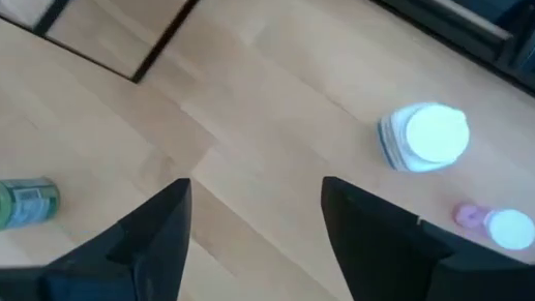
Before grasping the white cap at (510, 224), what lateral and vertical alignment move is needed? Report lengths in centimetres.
right 18.2cm, down 8.3cm
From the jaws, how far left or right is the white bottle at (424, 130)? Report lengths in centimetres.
right 12.1cm
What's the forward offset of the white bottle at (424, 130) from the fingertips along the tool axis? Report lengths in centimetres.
11.5cm
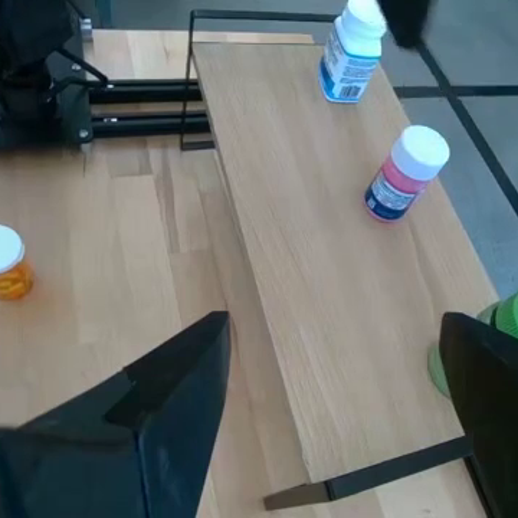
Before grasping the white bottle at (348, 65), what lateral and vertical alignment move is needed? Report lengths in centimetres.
right 4.3cm, up 6.9cm
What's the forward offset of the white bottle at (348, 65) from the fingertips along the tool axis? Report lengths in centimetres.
34.8cm
